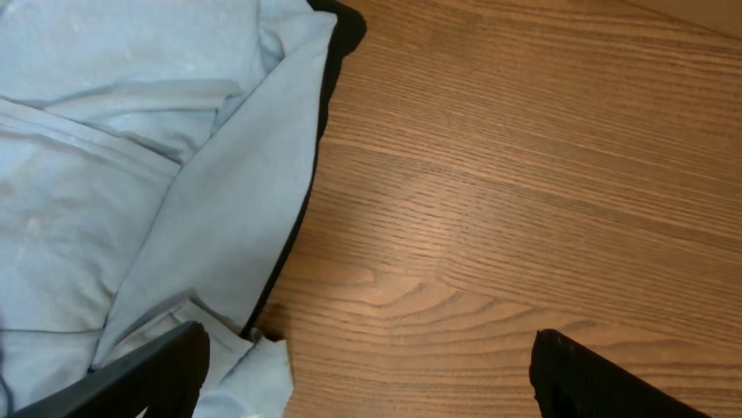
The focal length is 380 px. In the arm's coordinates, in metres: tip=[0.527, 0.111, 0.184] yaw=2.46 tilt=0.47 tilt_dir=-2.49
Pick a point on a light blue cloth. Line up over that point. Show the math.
Light blue cloth: at (160, 91)
Spot straight below the gripper: (340, 254)
Error right in the picture ≈ -0.118 m
Error up in the picture ≈ 0.108 m
Picture right, in the arm's axes = (cos(yaw), sin(yaw)) = (cos(2.46), sin(2.46)) = (-0.777, 0.630)
Picture up, in the arm's axes = (-sin(yaw), cos(yaw)) = (-0.630, -0.777)
Move = error right · picture right + error up · picture up = -0.118 · (-0.777, 0.630) + 0.108 · (-0.630, -0.777) = (0.024, -0.158) m
Goal = tip + move = (0.527, 0.111) + (0.024, -0.158) = (0.551, -0.047) m
Length of the move = √(0.024² + (-0.158)²) = 0.160 m
Lined up before the move (within 0.02 m)? 0.160 ≥ 0.02, so no
